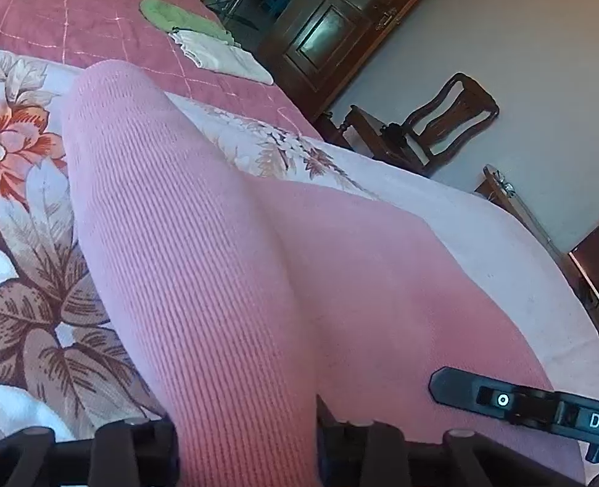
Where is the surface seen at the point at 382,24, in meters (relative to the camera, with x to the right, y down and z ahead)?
(0.536, -1.364, 2.608)

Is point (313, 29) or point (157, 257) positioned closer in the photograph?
point (157, 257)

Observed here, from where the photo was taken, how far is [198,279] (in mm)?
115

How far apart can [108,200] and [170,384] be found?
6.5 centimetres

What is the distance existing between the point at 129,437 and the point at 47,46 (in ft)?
2.962

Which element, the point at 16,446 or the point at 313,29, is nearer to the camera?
the point at 16,446

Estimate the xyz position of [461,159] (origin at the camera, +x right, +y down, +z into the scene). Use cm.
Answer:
(86.3, -45.7, 232.4)

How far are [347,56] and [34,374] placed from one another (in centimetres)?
298.3

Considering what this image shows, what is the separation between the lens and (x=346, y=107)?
2908 mm

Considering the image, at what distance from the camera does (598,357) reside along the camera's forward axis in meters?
0.635

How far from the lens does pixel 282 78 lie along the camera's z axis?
10.383ft

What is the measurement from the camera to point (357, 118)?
2.345 meters

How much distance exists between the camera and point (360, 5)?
2.723 meters

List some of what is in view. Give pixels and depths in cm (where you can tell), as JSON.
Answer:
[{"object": "wooden door", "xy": [356, 4], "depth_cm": 274.1}, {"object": "wooden chair", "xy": [423, 121], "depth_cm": 249.0}, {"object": "green cloth", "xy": [174, 10], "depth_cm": 126.3}, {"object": "folded white cloth", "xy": [216, 54], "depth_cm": 117.9}, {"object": "pink ribbed knit garment", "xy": [214, 270]}]

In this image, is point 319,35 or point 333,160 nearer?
point 333,160

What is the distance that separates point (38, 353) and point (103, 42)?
95.4 centimetres

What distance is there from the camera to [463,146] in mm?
2323

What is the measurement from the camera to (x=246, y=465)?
9.5 centimetres
